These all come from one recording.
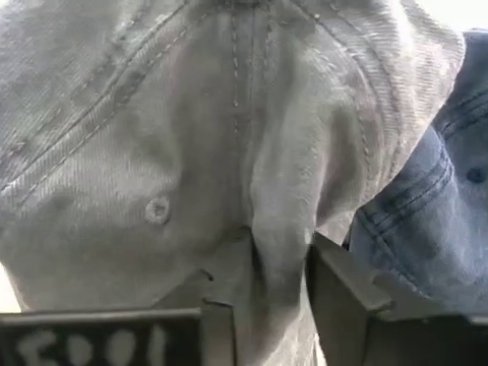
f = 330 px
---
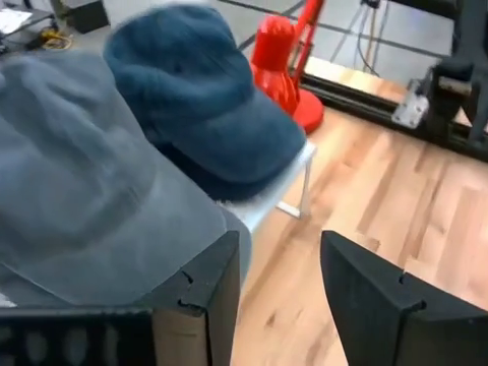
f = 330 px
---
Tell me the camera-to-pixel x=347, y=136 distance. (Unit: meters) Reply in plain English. The depth is 0.813m.
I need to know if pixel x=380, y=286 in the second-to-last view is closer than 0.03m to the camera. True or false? False
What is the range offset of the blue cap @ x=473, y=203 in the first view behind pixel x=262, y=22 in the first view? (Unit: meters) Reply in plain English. Depth difference is 0.091m.
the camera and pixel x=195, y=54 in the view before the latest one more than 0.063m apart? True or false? True
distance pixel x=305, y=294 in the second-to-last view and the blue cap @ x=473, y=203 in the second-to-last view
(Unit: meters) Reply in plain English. My estimate is 0.133m.
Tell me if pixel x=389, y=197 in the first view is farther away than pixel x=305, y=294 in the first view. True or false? True
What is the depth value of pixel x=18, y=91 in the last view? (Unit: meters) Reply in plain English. Around 0.216m.
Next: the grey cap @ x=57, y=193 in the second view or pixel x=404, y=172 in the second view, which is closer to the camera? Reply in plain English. Closer: the grey cap @ x=57, y=193 in the second view
